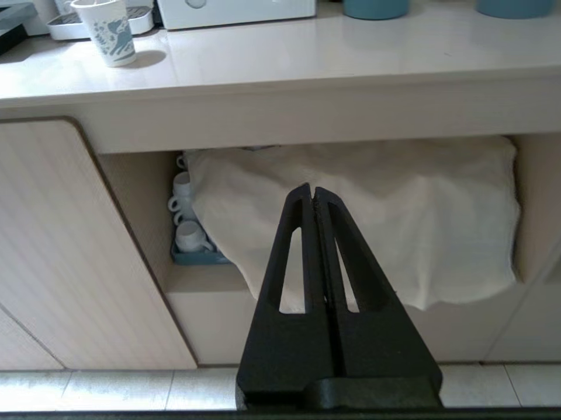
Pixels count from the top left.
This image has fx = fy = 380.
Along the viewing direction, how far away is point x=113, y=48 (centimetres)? ~57.4cm
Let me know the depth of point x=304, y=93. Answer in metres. ~0.529m
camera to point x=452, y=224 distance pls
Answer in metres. ~0.801m
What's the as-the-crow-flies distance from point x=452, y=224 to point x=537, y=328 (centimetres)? ~40.0cm
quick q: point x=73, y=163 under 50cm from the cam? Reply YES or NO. NO
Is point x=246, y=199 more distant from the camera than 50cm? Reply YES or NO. YES
